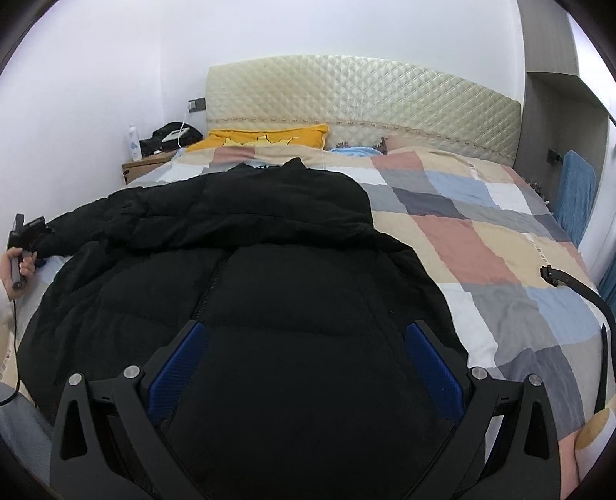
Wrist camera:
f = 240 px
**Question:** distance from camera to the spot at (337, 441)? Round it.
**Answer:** 12 cm.

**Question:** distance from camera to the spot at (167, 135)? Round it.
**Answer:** 122 cm.

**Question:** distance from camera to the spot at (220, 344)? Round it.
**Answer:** 18 cm.

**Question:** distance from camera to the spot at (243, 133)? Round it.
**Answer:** 104 cm.

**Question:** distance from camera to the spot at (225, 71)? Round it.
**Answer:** 97 cm.

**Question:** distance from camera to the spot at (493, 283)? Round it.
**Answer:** 32 cm.

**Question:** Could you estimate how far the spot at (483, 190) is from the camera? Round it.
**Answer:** The camera is 67 cm from the spot at (483, 190).

